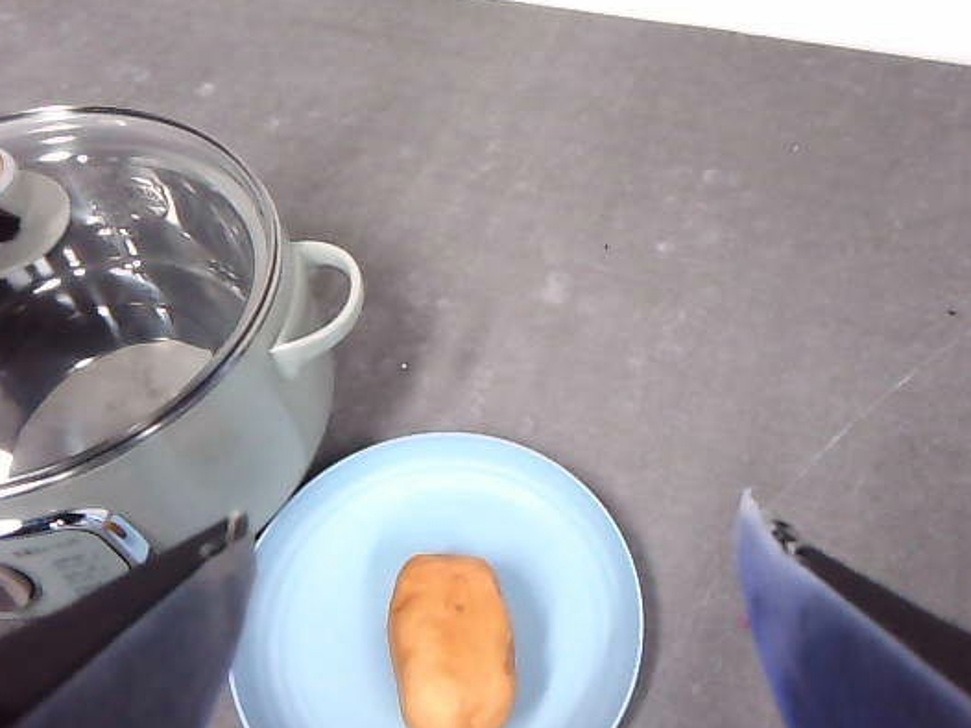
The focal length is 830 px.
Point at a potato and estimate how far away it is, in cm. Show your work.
Position in the image: (451, 636)
Opposite edges: (392, 657), (512, 647)
Span in the image = sqrt((512 - 392)^2 + (657 - 647)^2) = 120 px
Physical span: about 5.3 cm
Distance = focal length * physical span / span in the image = 830 * 5.3 / 120 = 36.7 cm
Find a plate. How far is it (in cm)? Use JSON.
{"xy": [442, 492], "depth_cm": 46.1}
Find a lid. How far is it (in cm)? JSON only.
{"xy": [32, 368], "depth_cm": 49.2}
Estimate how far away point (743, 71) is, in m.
0.696
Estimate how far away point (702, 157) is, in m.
0.631
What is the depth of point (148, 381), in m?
0.502
